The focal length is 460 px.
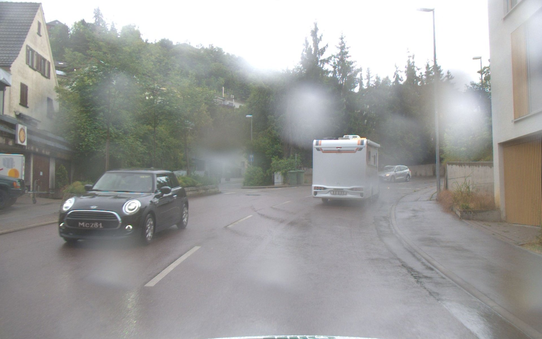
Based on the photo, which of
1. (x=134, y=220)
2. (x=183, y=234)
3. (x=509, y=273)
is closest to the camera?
(x=509, y=273)

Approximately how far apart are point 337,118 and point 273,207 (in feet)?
75.3

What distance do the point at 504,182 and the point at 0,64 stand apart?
29432 mm

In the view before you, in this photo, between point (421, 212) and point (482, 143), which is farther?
point (482, 143)

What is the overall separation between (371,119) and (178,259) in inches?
1632

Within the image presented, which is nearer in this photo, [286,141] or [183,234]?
[183,234]

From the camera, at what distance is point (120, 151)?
113ft

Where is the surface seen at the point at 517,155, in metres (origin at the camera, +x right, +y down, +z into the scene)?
(6.83, -0.31, 12.89)

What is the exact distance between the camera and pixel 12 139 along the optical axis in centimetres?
2546

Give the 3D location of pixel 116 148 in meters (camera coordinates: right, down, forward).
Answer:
(-11.38, -1.27, 32.59)

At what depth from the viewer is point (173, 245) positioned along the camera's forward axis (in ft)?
29.2

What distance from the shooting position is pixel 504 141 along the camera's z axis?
13.3 meters

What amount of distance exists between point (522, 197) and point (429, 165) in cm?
4176

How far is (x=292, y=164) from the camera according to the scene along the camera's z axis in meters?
36.6

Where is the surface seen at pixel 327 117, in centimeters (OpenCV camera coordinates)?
(443, -398, 3849)

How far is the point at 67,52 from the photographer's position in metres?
15.8

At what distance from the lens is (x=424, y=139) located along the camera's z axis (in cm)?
5011

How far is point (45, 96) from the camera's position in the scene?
35.7 meters

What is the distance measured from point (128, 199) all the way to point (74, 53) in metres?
9.49

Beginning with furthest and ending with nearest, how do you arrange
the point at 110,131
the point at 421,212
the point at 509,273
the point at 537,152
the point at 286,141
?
the point at 286,141 > the point at 110,131 > the point at 421,212 > the point at 537,152 > the point at 509,273

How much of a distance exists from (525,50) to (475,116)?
7.56 m

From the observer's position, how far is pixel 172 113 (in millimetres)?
19956

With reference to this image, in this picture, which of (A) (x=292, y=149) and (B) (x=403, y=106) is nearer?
(A) (x=292, y=149)
